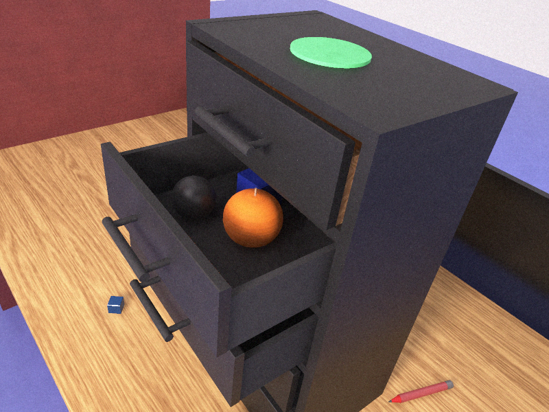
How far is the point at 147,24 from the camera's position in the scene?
138.2 cm

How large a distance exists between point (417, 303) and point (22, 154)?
1.164 metres

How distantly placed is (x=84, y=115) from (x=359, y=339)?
3.868 ft

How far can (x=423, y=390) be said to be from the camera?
0.794 m

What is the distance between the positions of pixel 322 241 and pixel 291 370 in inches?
6.62

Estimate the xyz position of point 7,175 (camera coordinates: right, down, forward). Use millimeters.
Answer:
(-715, -82, 1196)

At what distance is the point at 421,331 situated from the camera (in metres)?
0.919

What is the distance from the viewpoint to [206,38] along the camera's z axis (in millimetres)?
516

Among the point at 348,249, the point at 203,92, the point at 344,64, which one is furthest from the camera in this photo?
the point at 203,92

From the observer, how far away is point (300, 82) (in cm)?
42.1

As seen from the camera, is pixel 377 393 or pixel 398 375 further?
pixel 398 375

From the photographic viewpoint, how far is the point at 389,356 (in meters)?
0.696

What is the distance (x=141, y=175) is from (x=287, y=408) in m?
0.370

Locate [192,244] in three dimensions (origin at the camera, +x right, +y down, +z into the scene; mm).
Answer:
(-76, 35, 413)

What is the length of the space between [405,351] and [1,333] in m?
1.347

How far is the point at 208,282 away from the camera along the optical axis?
0.383m

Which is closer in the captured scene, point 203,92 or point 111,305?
point 203,92

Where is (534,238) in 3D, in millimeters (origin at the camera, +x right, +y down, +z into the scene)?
(567, 71, 973)

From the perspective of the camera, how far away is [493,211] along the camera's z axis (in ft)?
3.368

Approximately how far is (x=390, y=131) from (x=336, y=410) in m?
0.492

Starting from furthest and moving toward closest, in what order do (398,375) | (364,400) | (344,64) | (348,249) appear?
(398,375) → (364,400) → (344,64) → (348,249)

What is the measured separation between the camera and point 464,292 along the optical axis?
102.3cm

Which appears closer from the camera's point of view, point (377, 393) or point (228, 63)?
point (228, 63)
